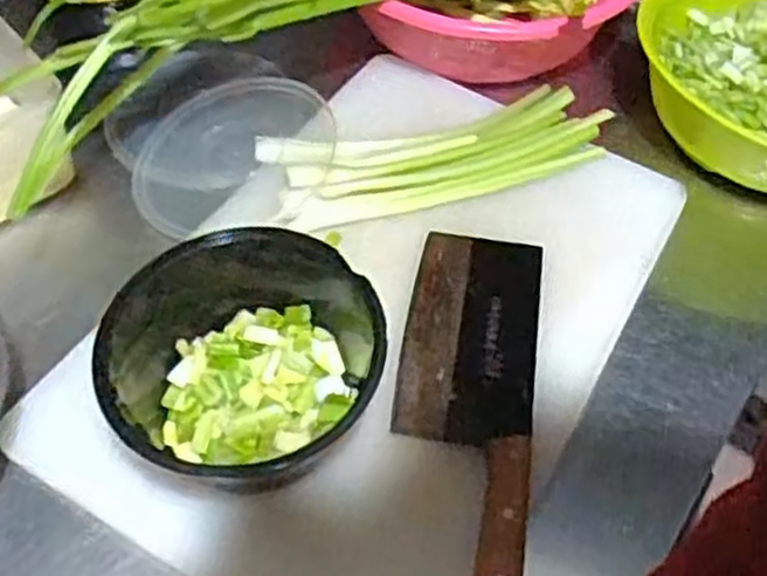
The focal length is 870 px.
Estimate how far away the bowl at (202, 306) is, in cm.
56.3
